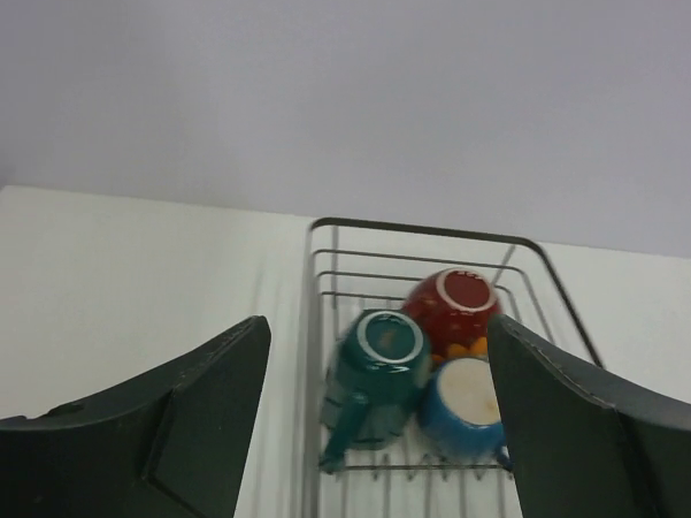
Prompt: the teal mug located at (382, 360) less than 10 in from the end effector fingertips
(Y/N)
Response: Y

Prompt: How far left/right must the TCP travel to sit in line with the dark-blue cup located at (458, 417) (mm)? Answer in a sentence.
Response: Laterally, the dark-blue cup located at (458, 417) lies away from the gripper tips by 65 mm to the right.

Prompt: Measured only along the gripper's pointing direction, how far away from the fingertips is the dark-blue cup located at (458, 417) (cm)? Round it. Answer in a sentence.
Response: In the gripper's forward direction, the gap from the tips to the dark-blue cup located at (458, 417) measures 6 cm.

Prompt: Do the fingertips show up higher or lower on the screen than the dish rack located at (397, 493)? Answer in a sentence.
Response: The fingertips are higher in the image.

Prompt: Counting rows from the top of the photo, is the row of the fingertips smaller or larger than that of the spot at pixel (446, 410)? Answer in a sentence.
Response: The row number is smaller for the fingertips.

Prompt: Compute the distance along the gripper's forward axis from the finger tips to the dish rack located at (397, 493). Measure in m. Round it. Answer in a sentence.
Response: Along the gripper's pointing direction, the dish rack located at (397, 493) lies ahead of the fingertips by 0.02 m.

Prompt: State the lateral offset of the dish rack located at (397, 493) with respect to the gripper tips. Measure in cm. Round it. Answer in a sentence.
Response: For the fingers to line up with the dish rack located at (397, 493), the hand should shift 2 cm to the right.

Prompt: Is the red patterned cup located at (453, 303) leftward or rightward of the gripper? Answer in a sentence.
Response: The lateral correction needed for the red patterned cup located at (453, 303) is to the right.

